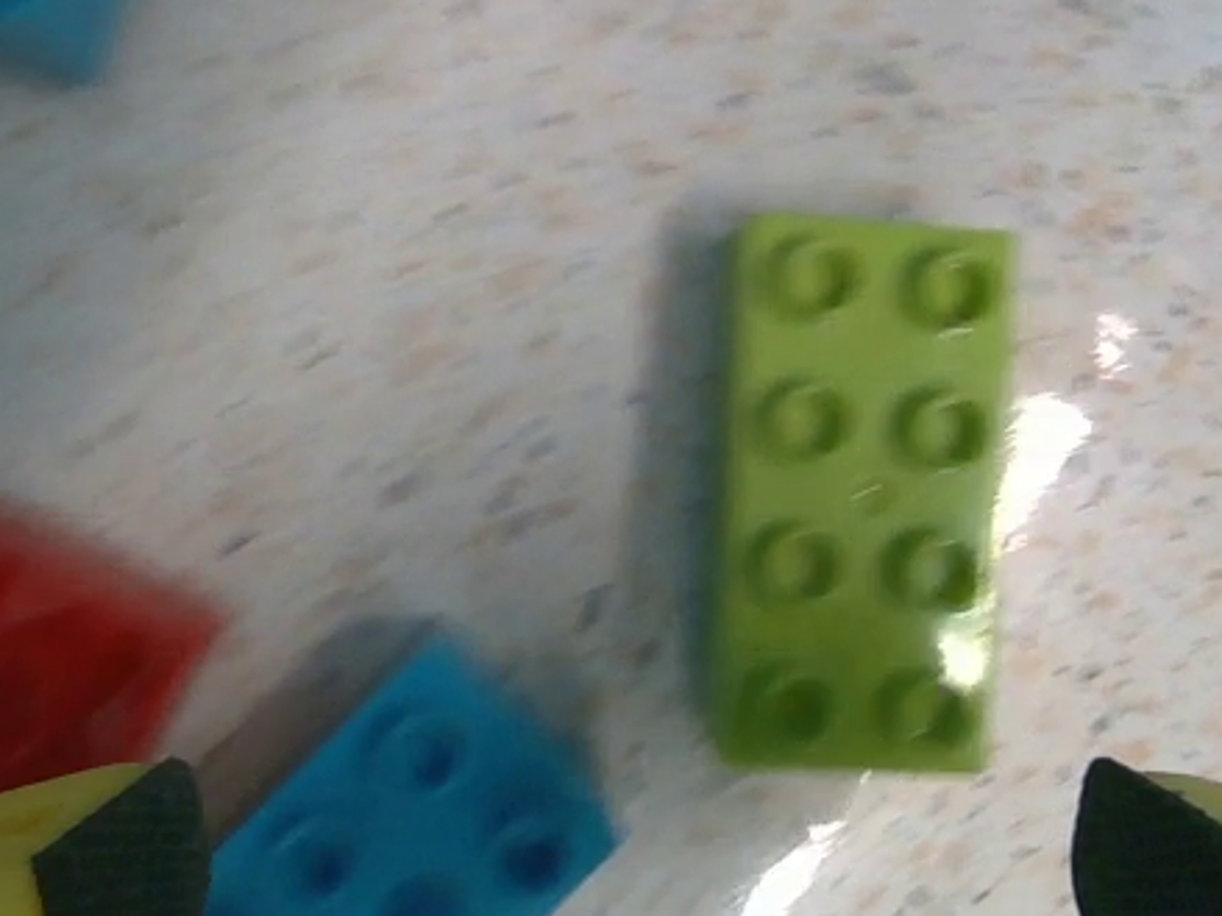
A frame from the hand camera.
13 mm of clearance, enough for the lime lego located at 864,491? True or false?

false

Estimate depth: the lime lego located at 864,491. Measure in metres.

The lime lego located at 864,491 sits about 0.124 m away.

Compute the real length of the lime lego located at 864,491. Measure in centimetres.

Maybe 6.3 cm.

